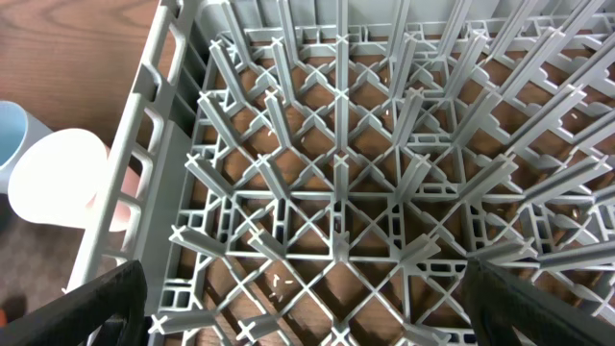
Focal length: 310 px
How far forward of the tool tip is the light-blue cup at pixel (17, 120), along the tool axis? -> 196 mm
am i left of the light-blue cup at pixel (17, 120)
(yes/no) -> no
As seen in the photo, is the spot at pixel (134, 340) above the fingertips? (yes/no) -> no
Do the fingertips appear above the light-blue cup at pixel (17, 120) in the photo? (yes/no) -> no
